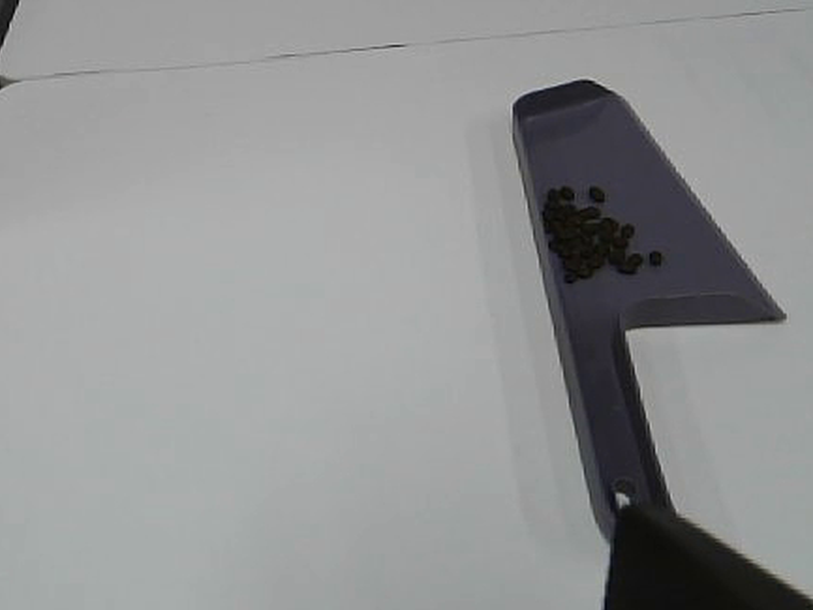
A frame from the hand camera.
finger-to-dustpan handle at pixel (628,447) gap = 34 cm
